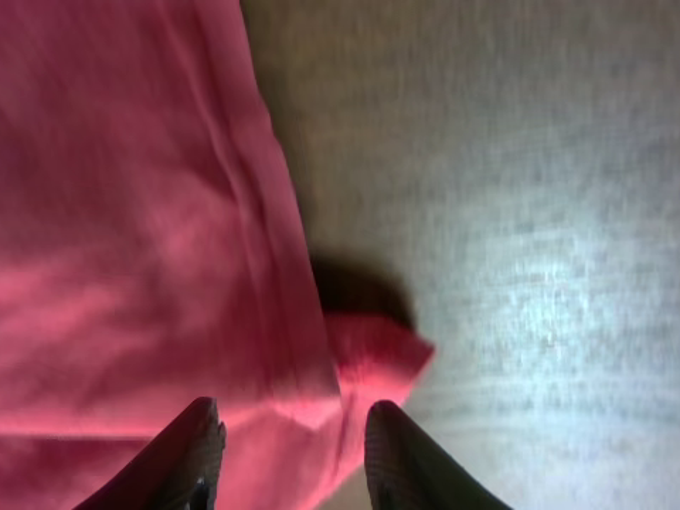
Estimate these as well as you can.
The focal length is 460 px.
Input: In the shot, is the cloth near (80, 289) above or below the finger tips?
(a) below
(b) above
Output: (b)
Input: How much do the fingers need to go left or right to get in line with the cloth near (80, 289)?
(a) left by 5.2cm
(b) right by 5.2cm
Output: (a)
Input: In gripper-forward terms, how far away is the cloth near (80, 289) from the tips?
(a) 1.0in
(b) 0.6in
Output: (a)
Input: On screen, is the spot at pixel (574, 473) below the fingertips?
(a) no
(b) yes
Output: (b)
